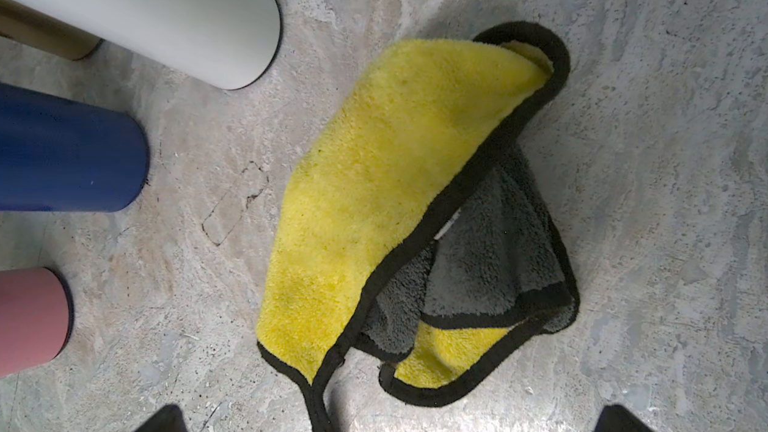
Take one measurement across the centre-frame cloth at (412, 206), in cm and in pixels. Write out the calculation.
Actual size ≈ 14.9 cm
Edge pixels: (406, 39), (421, 405)
Size in the image = √((421 - 406)² + (405 - 39)²) = 366 px
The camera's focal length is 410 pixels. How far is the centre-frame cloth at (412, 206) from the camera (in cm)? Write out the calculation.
Distance = focal length · actual size / size in the image = 410 · 14.9 / 366 = 16.7 cm
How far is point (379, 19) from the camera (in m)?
0.230
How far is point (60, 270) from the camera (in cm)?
30.0
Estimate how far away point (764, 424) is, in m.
0.169
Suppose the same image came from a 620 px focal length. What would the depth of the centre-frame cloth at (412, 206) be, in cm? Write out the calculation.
Distance = focal length · actual size / size in the image = 620 · 14.9 / 366 = 25.2 cm
